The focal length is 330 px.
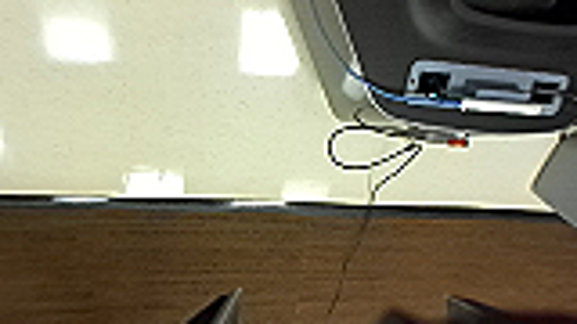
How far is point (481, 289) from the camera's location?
43.67 inches

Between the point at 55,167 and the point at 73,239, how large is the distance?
20.0 cm

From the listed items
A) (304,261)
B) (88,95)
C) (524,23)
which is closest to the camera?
(524,23)

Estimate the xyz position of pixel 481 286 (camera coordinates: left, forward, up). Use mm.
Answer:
(-655, 1113, -423)

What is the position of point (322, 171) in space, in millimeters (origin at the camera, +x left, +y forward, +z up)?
(-91, 871, -24)

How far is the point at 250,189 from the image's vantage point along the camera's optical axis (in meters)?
0.878

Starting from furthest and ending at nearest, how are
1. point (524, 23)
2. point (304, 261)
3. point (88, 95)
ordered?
1. point (304, 261)
2. point (88, 95)
3. point (524, 23)

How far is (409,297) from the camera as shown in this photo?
1058 mm

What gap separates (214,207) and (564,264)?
122.2 cm

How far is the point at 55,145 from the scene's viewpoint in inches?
29.80

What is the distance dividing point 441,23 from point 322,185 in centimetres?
56.6

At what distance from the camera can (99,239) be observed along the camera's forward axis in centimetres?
85.6

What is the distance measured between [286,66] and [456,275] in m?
0.889

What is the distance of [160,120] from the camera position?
2.493 ft

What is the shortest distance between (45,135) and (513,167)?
1.197 metres

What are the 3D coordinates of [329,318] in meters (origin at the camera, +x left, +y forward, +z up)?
(-0.139, 1.092, -0.527)

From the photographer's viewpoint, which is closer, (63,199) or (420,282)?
(63,199)

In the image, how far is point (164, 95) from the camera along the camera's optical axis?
2.408 ft

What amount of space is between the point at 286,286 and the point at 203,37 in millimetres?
754

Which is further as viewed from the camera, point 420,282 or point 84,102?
point 420,282

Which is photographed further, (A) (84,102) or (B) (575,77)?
(A) (84,102)

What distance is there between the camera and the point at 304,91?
30.06 inches

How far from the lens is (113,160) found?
2.602 ft
